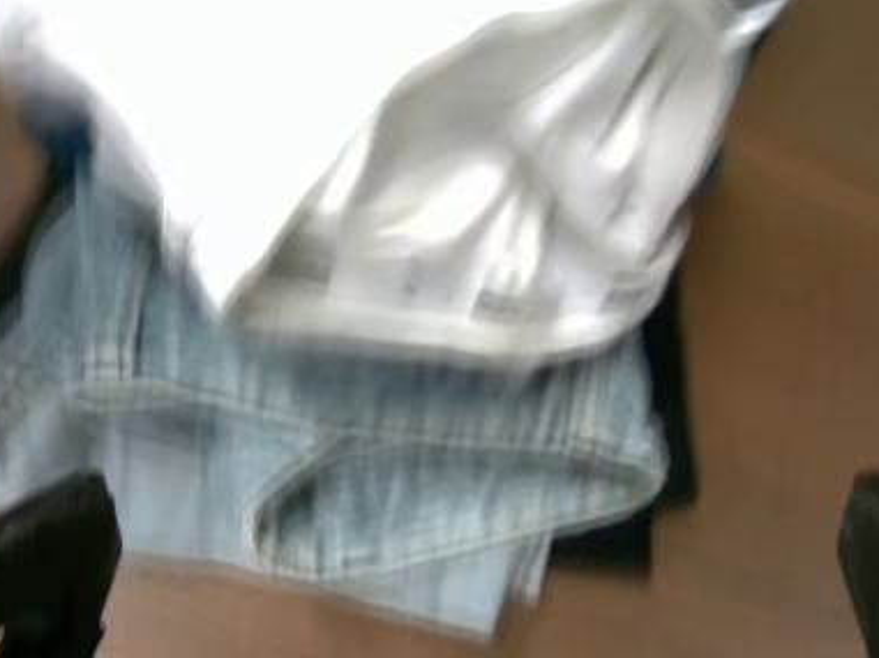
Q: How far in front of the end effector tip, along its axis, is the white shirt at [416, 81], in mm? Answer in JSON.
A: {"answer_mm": 133}
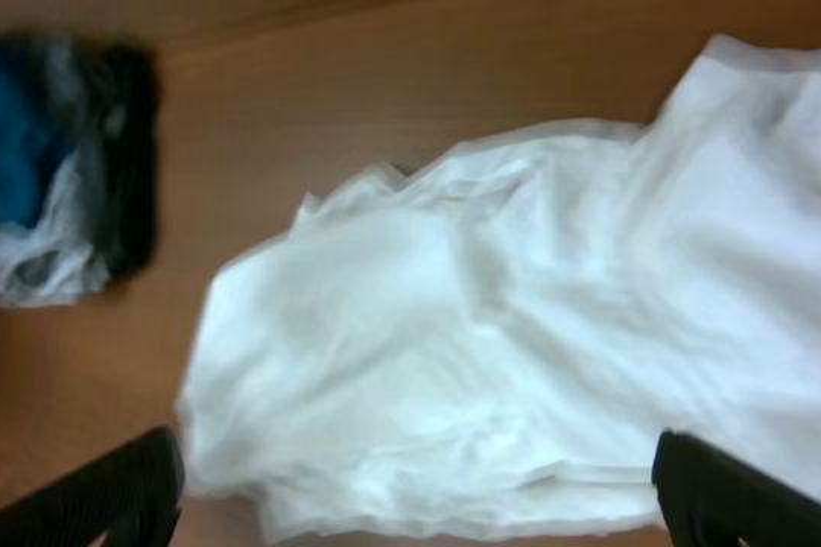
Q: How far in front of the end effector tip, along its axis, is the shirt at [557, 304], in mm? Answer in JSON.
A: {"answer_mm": 198}
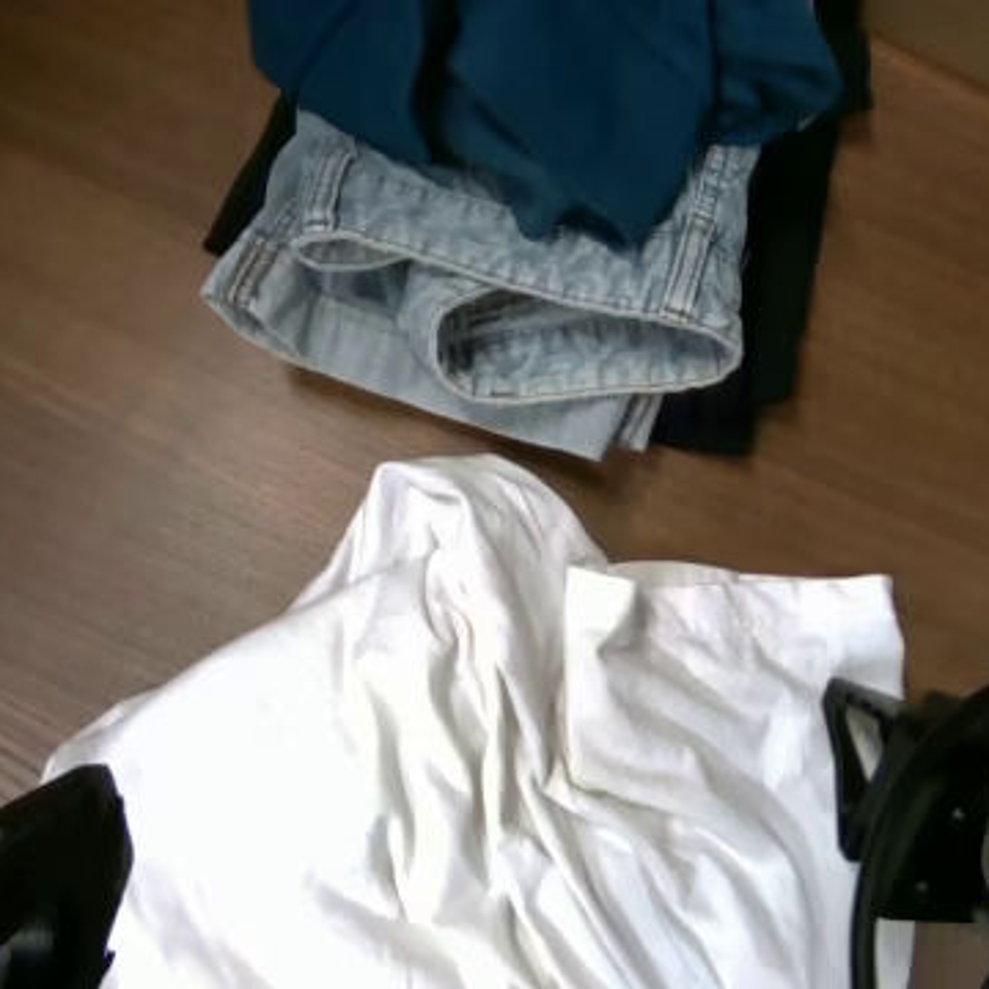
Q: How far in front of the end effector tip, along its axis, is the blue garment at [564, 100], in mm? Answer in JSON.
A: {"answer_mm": 310}
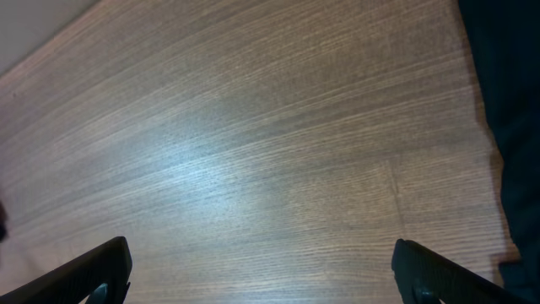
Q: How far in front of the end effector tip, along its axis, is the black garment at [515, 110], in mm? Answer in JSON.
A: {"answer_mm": 119}
